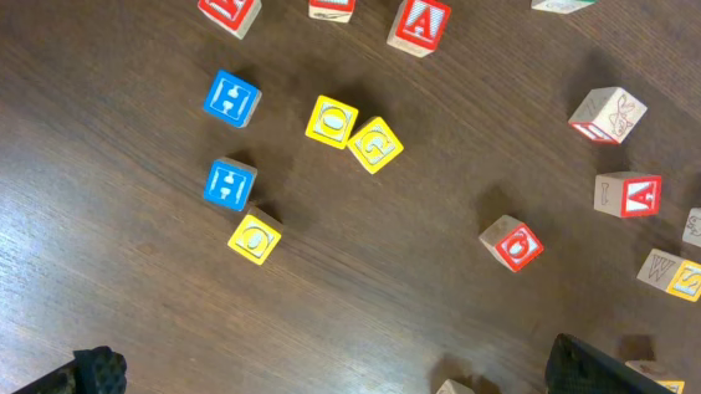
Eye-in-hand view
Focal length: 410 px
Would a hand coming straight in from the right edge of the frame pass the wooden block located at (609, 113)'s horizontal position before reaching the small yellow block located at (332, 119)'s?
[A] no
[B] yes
B
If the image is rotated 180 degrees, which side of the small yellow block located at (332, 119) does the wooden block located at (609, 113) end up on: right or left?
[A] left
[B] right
A
